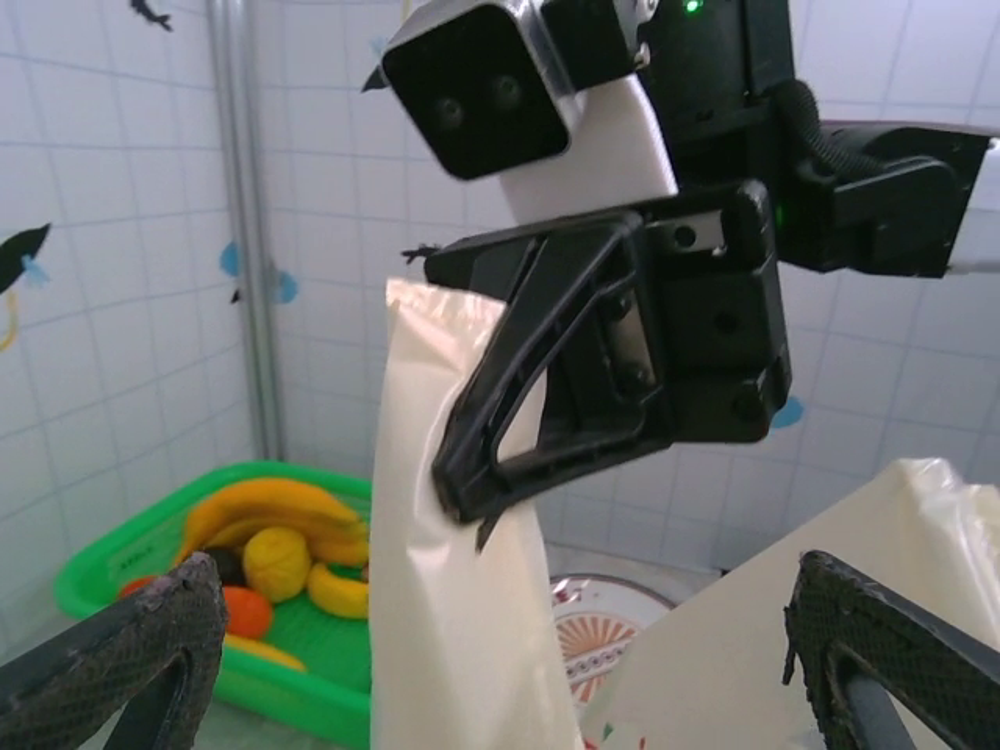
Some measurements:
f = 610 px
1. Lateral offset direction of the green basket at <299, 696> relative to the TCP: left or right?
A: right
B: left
B: left
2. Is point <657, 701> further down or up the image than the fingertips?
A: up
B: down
B: down
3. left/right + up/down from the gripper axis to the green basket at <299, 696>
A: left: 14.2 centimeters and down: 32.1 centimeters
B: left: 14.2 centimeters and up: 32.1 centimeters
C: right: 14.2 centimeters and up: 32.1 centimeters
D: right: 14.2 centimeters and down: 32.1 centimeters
A: left: 14.2 centimeters and down: 32.1 centimeters
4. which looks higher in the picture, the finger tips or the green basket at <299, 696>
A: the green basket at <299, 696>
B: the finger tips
B: the finger tips
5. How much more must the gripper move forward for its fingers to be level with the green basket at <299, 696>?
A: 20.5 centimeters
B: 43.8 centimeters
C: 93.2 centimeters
A: 20.5 centimeters
